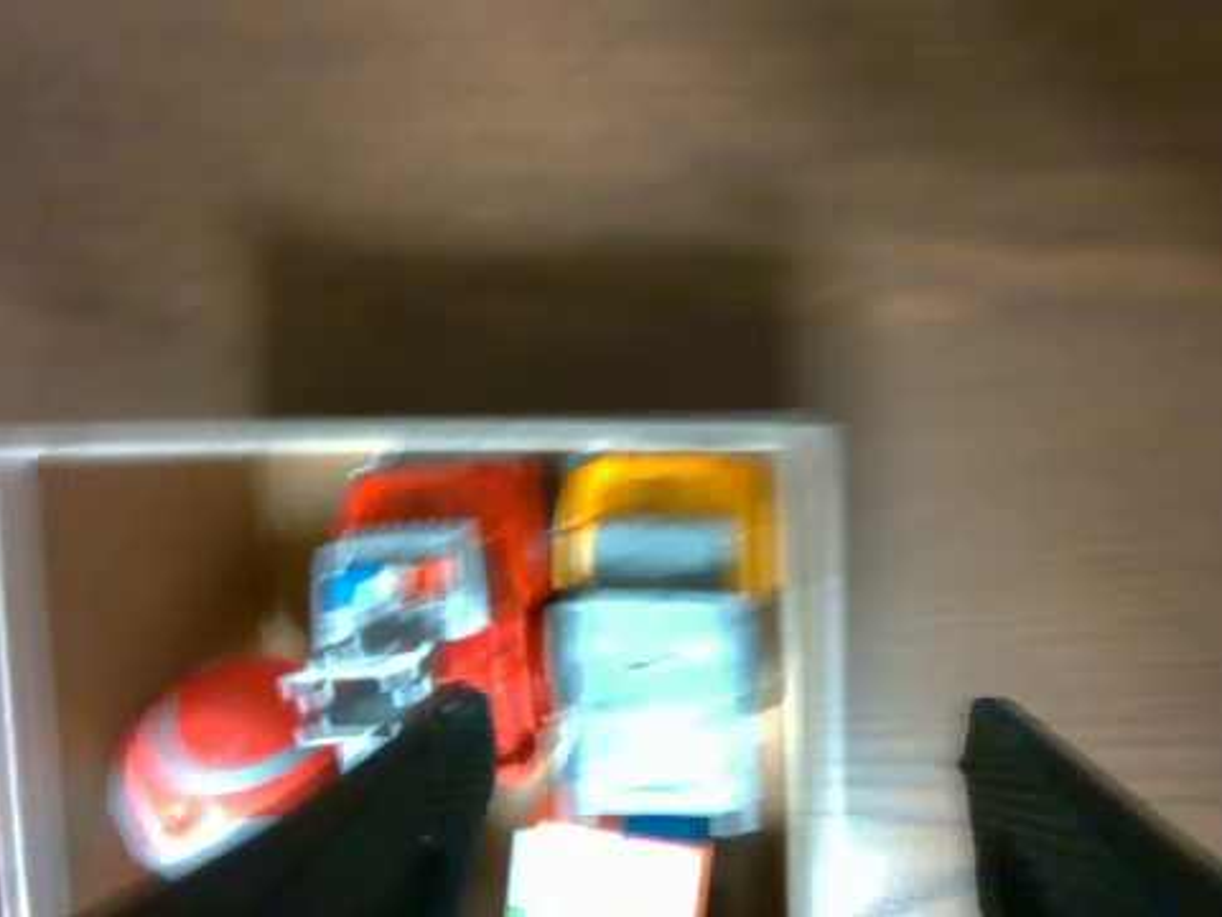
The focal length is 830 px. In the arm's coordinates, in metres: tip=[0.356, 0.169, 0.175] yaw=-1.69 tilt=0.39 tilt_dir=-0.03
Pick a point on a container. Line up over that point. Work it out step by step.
Container: pixel (151, 523)
Going straight down, the gripper lands at: (742, 568)
Gap right in the picture: about -0.173 m
Gap up in the picture: about 0.008 m
Picture right, in the arm's axes = (cos(yaw), sin(yaw)) = (cos(-1.69), sin(-1.69)) = (-0.119, -0.993)
Picture up, in the arm's axes = (-sin(yaw), cos(yaw)) = (0.993, -0.119)
Move = gap right * picture right + gap up * picture up = -0.173 * (-0.119, -0.993) + 0.008 * (0.993, -0.119) = (0.029, 0.171) m
Target = tip + move = (0.356, 0.169) + (0.029, 0.171) = (0.385, 0.340) m
Length of the move = sqrt(0.029^2 + 0.171^2) = 0.173 m
Lined up before the move (within 0.02 m)? 0.173 >= 0.02, so no
